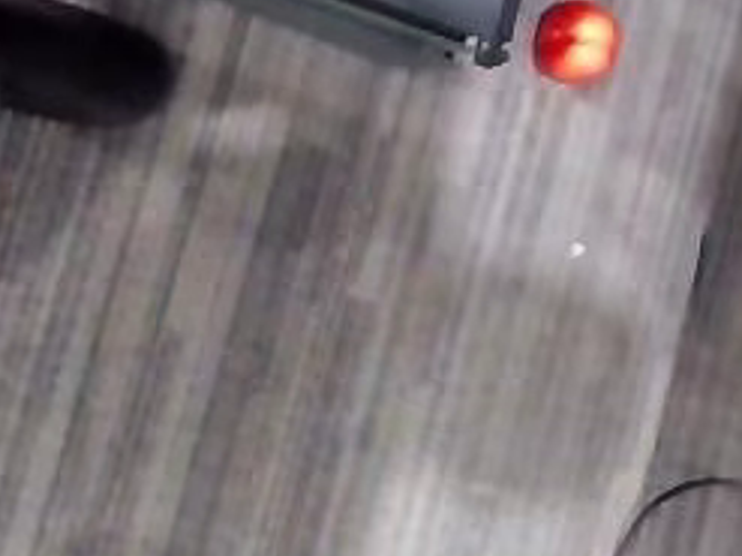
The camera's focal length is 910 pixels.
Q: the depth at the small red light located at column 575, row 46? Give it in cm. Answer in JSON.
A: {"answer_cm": 63.1}
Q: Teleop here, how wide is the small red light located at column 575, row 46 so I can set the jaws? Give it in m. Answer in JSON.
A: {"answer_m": 0.059}
